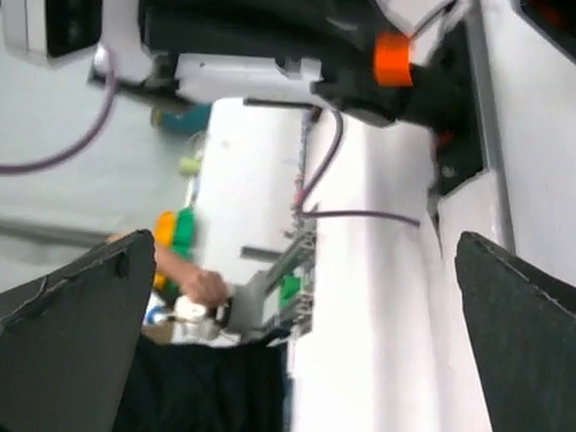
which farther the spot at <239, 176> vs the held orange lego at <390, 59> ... spot at <239, 176>
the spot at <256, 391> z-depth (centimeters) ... 107
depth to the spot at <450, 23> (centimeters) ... 58
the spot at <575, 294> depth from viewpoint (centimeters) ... 9
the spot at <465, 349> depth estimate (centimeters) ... 46
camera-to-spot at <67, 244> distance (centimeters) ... 250
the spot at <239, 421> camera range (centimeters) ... 103
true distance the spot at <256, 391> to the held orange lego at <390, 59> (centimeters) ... 95
